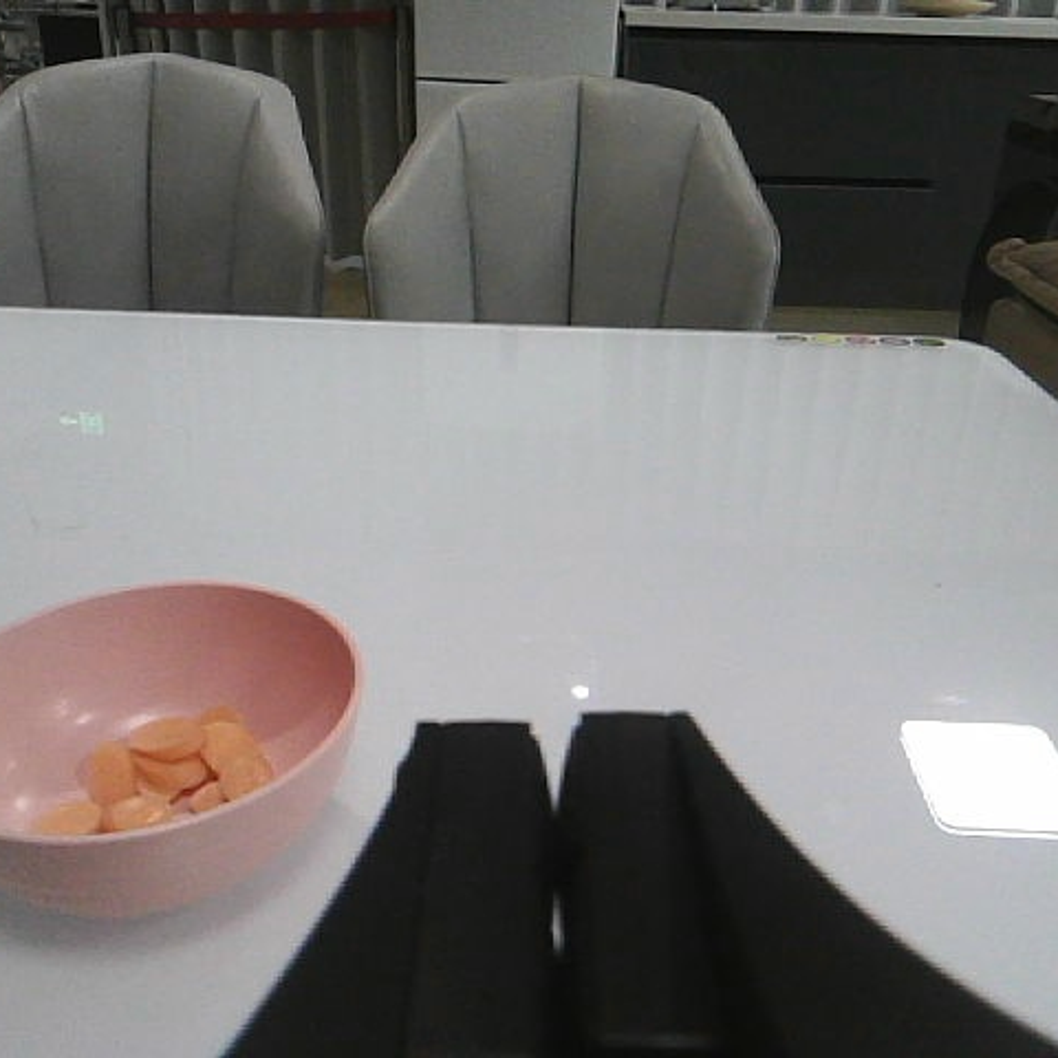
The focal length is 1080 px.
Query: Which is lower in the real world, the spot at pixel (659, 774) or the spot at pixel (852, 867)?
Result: The spot at pixel (852, 867).
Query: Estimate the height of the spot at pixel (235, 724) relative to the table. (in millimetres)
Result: Approximately 23 mm.
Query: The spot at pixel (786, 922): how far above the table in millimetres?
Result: Approximately 198 mm.
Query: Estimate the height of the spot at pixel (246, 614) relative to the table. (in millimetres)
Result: Approximately 54 mm.
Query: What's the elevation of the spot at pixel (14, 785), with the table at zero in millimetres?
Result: Approximately 26 mm.
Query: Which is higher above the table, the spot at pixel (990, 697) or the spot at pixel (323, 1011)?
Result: The spot at pixel (323, 1011).
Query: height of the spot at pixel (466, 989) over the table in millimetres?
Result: Approximately 196 mm.
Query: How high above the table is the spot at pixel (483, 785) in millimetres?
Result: Approximately 191 mm.
